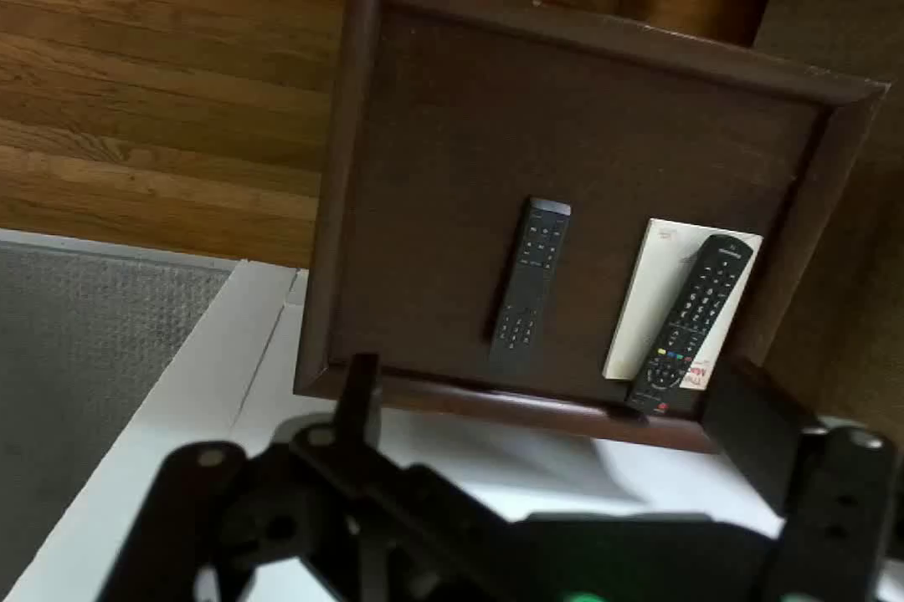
If a crop mistakenly cut the book out of the photo, which half was removed, right or left? Answer in JSON.
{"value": "right"}
Of the two upright gridlines in a rule-of-thirds overlay, which one, right or left, is closer to the black remote at column 688, row 321? Answer in JSON.
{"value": "right"}
To pan the camera from the black remote at column 688, row 321 toward the grey remote at column 530, row 280, which way should it not turn, left or right? Answer in JSON.
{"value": "right"}
Should the operator aim the camera further right or left to push the book out of the frame sooner? Answer in JSON.
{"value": "left"}
